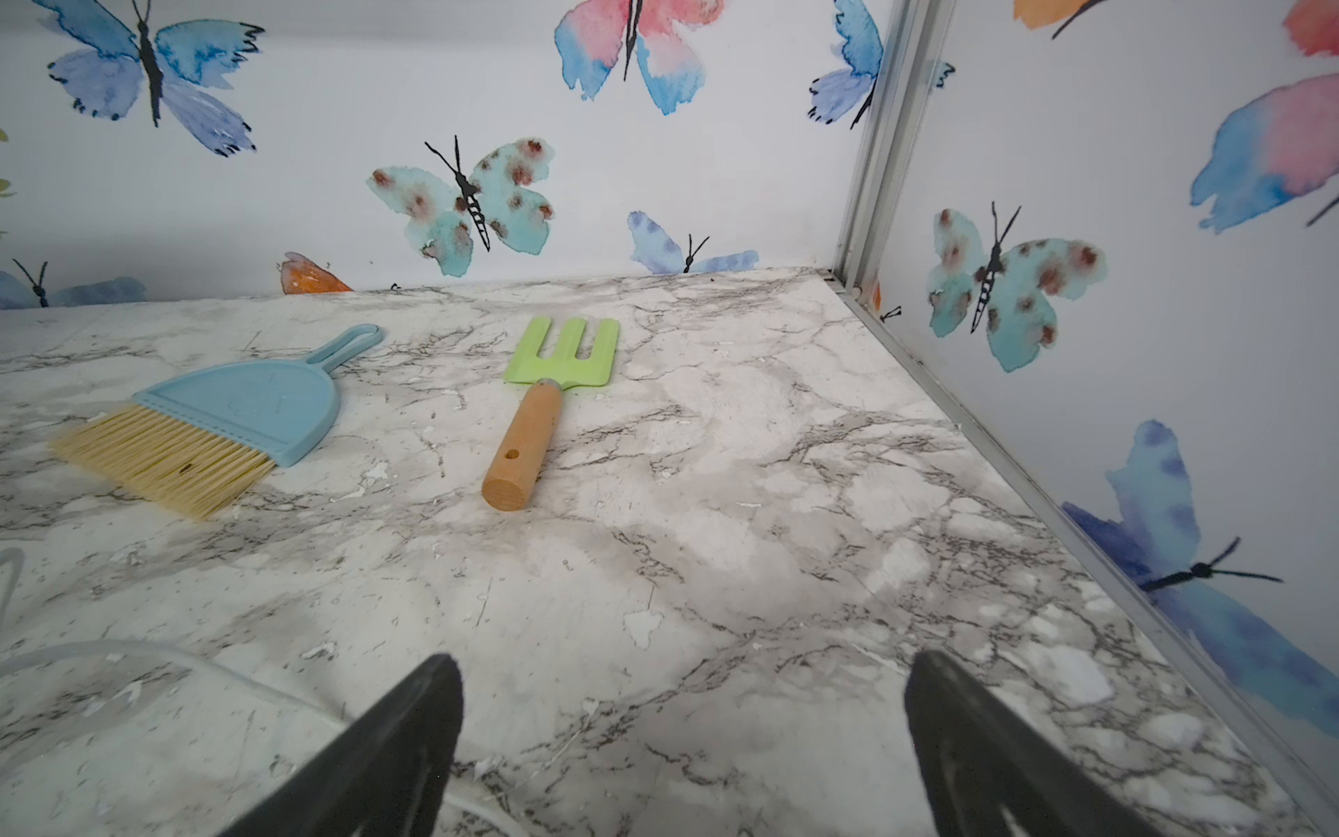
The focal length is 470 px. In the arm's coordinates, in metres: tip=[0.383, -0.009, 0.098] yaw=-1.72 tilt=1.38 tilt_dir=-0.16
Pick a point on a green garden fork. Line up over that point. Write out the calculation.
Green garden fork: at (550, 390)
Going straight down, the gripper lands at: (663, 821)
Error right in the image: about -0.072 m
Error up in the image: about 0.184 m
Image right, in the arm's axes = (cos(yaw), sin(yaw)) = (cos(-1.72), sin(-1.72)) = (-0.149, -0.989)
Image up, in the arm's axes = (-sin(yaw), cos(yaw)) = (0.989, -0.149)
Move = error right * image right + error up * image up = -0.072 * (-0.149, -0.989) + 0.184 * (0.989, -0.149) = (0.193, 0.044) m
New position = tip + move = (0.383, -0.009) + (0.193, 0.044) = (0.576, 0.035) m
Length of the move = sqrt(0.193^2 + 0.044^2) = 0.198 m
Already lined up (within 0.02 m)? 0.198 >= 0.02, so no
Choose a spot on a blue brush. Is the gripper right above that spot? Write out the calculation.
Blue brush: at (239, 405)
Going straight down, the gripper lands at: (663, 821)
Error right in the image: about -0.256 m
Error up in the image: about 0.176 m
Image right, in the arm's axes = (cos(yaw), sin(yaw)) = (cos(-1.72), sin(-1.72)) = (-0.149, -0.989)
Image up, in the arm's axes = (-sin(yaw), cos(yaw)) = (0.989, -0.149)
Move = error right * image right + error up * image up = -0.256 * (-0.149, -0.989) + 0.176 * (0.989, -0.149) = (0.212, 0.227) m
New position = tip + move = (0.383, -0.009) + (0.212, 0.227) = (0.595, 0.218) m
Length of the move = sqrt(0.212^2 + 0.227^2) = 0.311 m
Lined up (within 0.02 m)? 0.311 >= 0.02, so no
